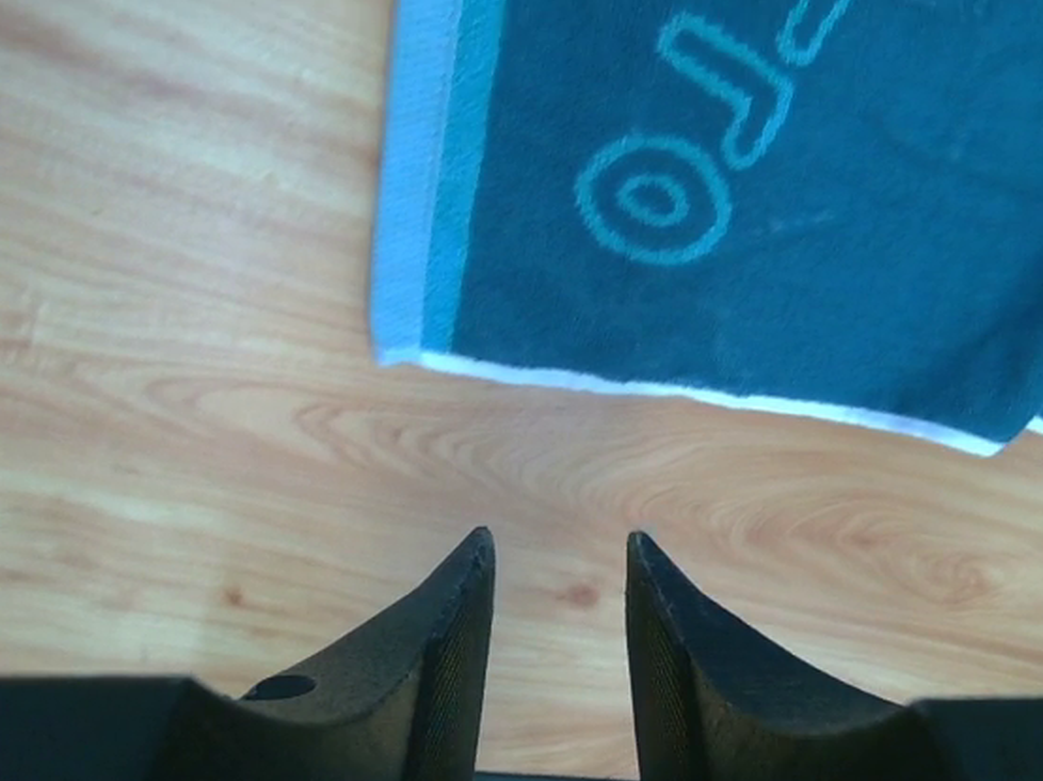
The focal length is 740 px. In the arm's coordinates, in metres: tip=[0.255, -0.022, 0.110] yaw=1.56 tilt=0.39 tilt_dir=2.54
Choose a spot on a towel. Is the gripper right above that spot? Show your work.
Towel: at (846, 207)
Where the gripper would land: (493, 360)
Error right in the image ≈ 0.113 m
Error up in the image ≈ 0.042 m
Image right, in the arm's axes = (cos(yaw), sin(yaw)) = (cos(1.56), sin(1.56)) = (0.011, 1.000)
Image up, in the arm's axes = (-sin(yaw), cos(yaw)) = (-1.000, 0.011)
Move = error right × image right + error up × image up = 0.113 × (0.011, 1.000) + 0.042 × (-1.000, 0.011) = (-0.041, 0.113) m
Goal = tip + move = (0.255, -0.022) + (-0.041, 0.113) = (0.214, 0.091) m
Length of the move = √((-0.041)² + 0.113²) = 0.120 m
Lined up (within 0.02 m)? 0.120 ≥ 0.02, so no
